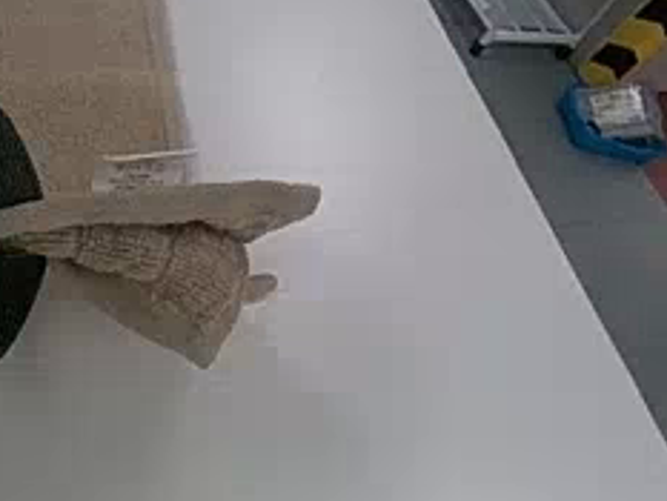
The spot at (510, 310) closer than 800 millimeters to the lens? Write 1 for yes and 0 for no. 1
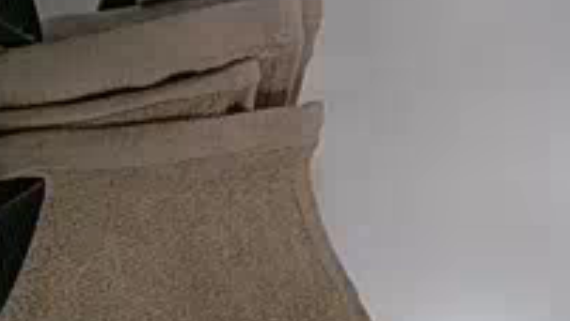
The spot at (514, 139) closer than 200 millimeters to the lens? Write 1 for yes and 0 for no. 0
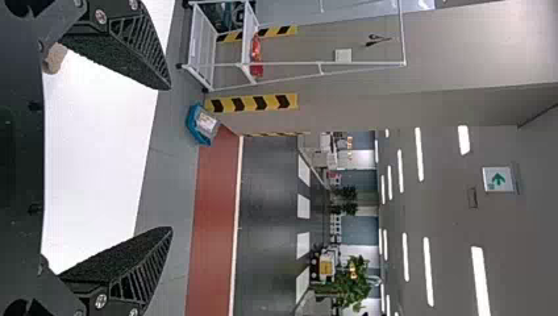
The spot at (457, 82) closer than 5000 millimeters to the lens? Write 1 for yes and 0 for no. 1
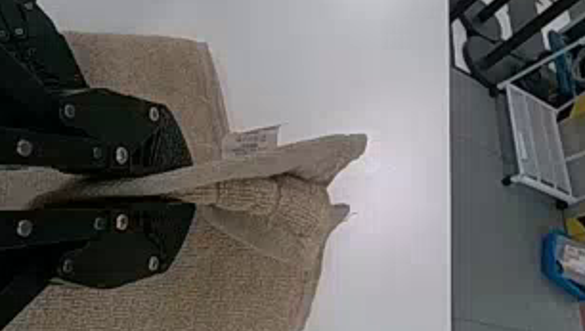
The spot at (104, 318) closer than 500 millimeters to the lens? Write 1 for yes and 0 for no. 1
